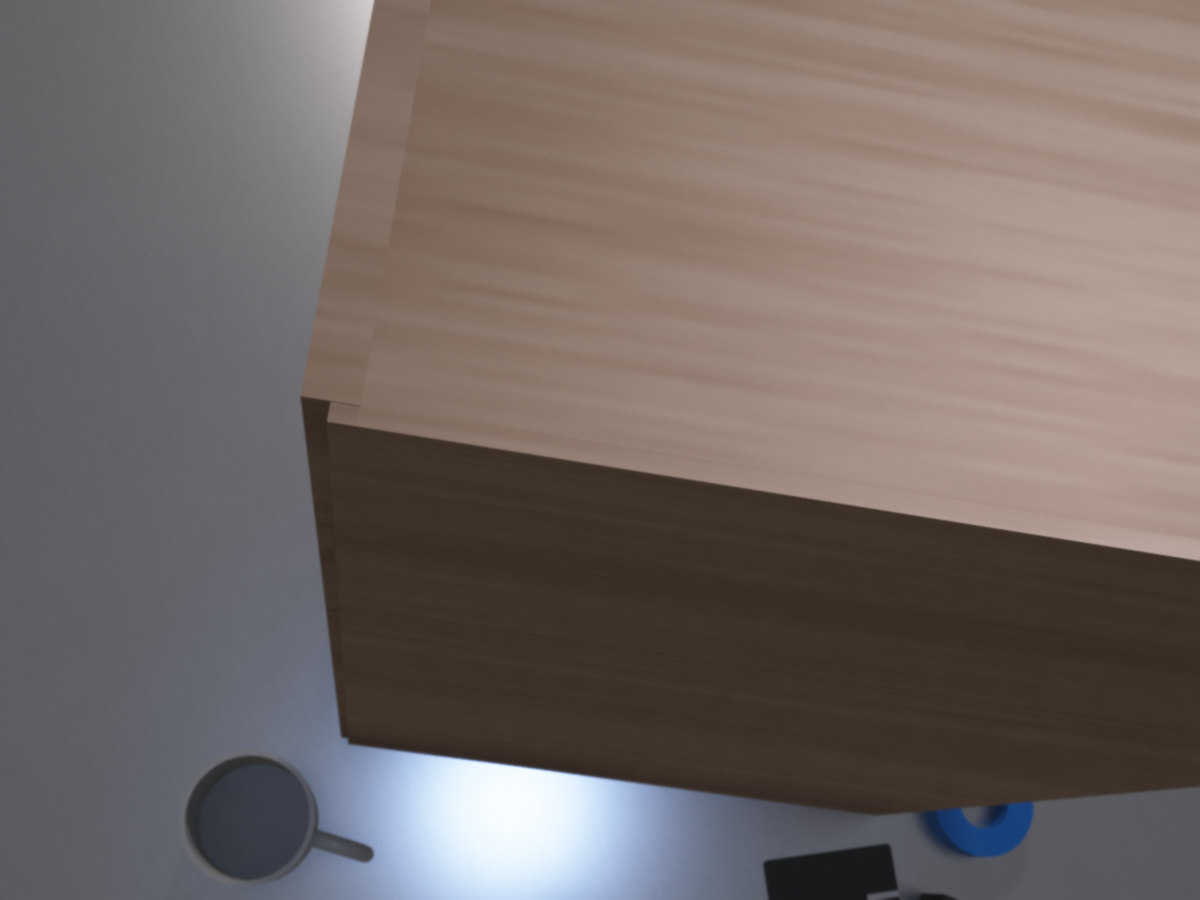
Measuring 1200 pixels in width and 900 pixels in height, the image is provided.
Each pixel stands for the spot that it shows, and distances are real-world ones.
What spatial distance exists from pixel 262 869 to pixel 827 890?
354 millimetres

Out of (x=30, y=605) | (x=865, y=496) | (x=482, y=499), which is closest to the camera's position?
(x=865, y=496)

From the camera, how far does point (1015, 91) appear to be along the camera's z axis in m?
0.29

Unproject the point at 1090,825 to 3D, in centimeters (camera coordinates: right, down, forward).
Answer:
(32.5, 24.9, 100.4)

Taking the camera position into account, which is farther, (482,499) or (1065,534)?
(482,499)

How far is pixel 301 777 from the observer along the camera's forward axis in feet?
2.80

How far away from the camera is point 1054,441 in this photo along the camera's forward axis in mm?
273

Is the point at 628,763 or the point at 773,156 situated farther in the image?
the point at 628,763

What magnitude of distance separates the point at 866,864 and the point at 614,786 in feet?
0.56

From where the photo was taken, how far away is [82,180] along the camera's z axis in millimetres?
1013

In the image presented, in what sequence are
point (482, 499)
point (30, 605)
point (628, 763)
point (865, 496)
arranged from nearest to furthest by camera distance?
point (865, 496)
point (482, 499)
point (628, 763)
point (30, 605)

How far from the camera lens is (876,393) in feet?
0.89

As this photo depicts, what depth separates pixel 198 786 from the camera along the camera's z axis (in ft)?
2.81

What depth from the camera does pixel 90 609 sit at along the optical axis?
94.1 centimetres

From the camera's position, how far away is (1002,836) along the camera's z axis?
973 mm

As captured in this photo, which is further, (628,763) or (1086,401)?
(628,763)

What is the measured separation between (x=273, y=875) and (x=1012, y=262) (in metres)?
0.67

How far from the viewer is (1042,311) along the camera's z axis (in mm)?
279

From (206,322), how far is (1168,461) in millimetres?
816

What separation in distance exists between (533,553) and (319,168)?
2.496 ft

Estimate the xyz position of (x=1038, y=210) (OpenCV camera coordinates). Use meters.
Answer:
(0.083, -0.045, 0.285)

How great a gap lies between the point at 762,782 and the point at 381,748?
0.814ft

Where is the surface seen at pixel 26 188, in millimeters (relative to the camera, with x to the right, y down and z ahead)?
(-381, -174, 1005)
